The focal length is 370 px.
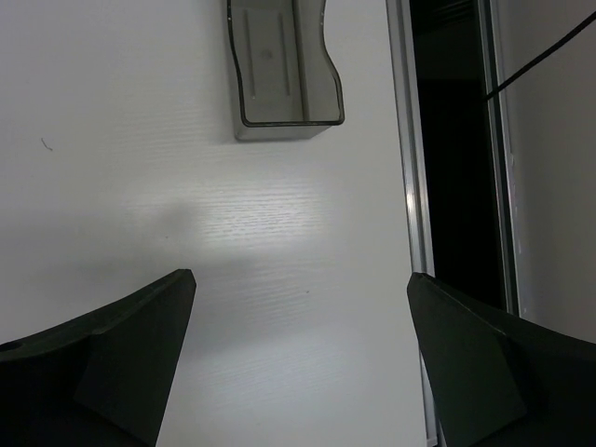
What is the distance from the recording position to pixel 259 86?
322 mm

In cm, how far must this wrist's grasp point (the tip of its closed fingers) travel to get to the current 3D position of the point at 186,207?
18.7

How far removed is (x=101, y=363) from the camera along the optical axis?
8.2cm

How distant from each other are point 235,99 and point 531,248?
1.375 ft

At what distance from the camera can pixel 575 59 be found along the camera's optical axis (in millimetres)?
407

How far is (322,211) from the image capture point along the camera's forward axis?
34.5 centimetres

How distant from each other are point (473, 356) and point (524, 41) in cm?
51.4

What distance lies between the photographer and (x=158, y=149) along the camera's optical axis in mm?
298

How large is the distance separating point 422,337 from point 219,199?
22.6 centimetres

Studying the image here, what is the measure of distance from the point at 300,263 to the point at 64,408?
0.890ft

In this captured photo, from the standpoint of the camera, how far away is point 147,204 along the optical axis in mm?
295

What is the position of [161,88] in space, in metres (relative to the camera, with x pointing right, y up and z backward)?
(-0.117, 0.114, -0.298)

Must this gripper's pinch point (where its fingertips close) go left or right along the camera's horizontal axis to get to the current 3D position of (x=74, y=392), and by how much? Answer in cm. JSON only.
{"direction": "left", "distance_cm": 4.3}

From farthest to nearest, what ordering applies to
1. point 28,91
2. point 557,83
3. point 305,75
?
point 557,83 > point 305,75 > point 28,91

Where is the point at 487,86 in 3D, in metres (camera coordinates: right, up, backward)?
(0.234, 0.182, -0.465)

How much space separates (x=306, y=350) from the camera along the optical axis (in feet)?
1.117

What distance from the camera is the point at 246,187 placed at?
32.1cm

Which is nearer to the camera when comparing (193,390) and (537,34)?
(193,390)

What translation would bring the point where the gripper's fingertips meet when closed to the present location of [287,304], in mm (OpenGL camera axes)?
(-13, -49, -185)

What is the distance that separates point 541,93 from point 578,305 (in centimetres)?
26.2

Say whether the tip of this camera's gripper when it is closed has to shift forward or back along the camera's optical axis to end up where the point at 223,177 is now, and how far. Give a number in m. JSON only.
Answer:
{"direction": "forward", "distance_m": 0.166}

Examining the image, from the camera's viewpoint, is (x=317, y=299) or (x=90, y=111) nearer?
(x=90, y=111)

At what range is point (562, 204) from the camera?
17.20 inches

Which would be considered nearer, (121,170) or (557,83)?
(121,170)

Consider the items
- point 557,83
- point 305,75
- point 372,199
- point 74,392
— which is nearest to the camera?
point 74,392

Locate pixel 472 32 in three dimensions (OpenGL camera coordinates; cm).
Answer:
(21.7, 25.3, -46.8)

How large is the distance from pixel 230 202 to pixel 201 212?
26 mm
